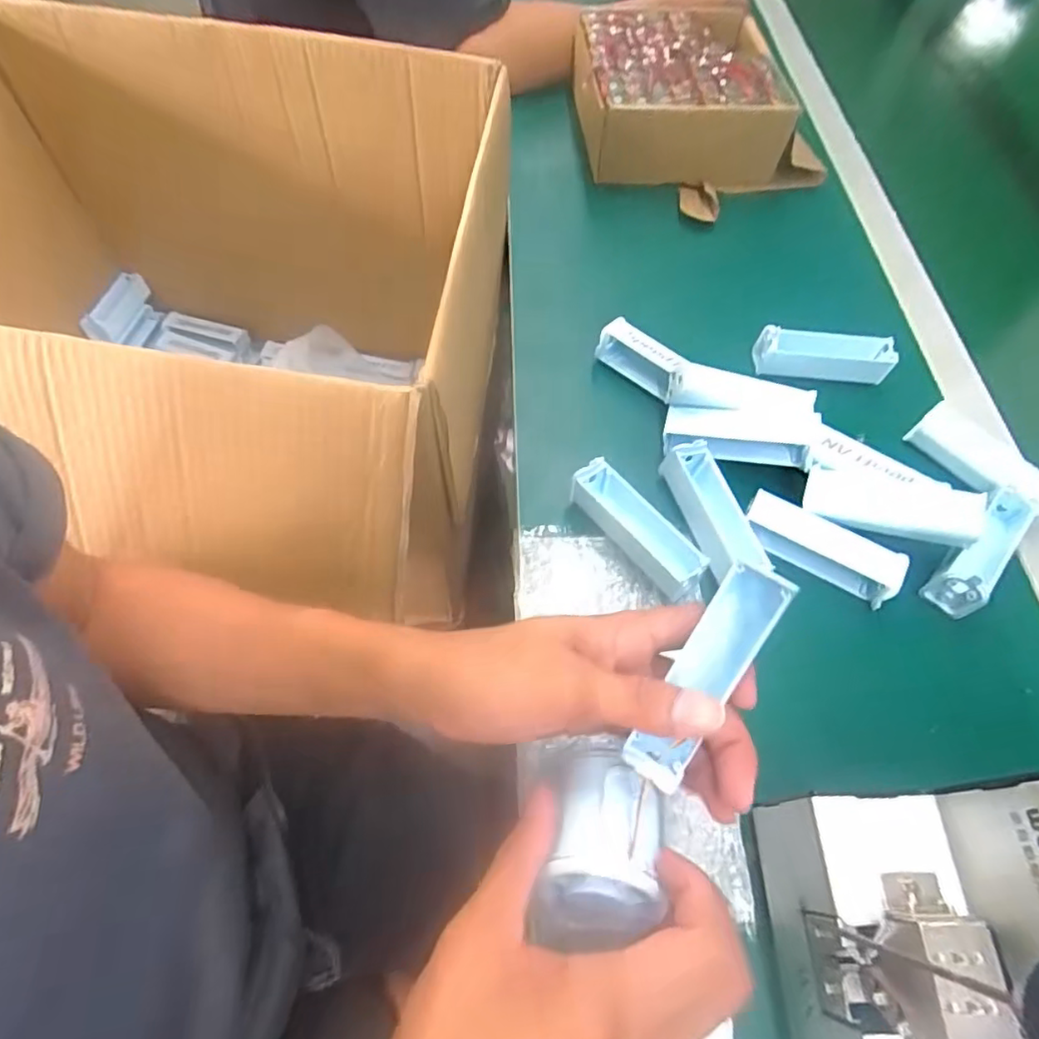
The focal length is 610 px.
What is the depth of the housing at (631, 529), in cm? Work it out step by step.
Endpoints: (577, 469), (701, 596)
Real size ~ 11.9 cm
Size in pixels = sqrt((701 - 577)**2 + (596 - 469)**2) = 177 px
Distance = focal length * real size / size in pixels = 610 * 11.9 / 177 = 41.0 cm
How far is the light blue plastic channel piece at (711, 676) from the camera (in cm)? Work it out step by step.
Endpoints: (768, 572), (642, 777)
Real size ~ 10.3 cm
Size in pixels = sqrt((768 - 642)**2 + (777 - 572)**2) = 241 px
Distance = focal length * real size / size in pixels = 610 * 10.3 / 241 = 26.1 cm
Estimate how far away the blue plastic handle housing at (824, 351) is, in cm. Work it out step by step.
Endpoints: (752, 348), (897, 364)
Real size ~ 11.4 cm
Size in pixels = sqrt((897 - 752)**2 + (364 - 348)**2) = 146 px
Distance = focal length * real size / size in pixels = 610 * 11.4 / 146 = 47.6 cm
